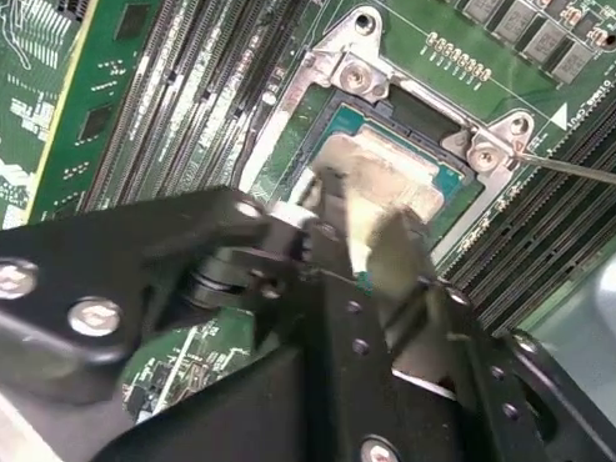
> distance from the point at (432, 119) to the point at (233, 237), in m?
0.078 metres
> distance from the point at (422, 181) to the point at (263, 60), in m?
0.059 metres
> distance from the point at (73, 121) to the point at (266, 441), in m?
0.098 metres
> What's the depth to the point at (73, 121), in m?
0.126 metres
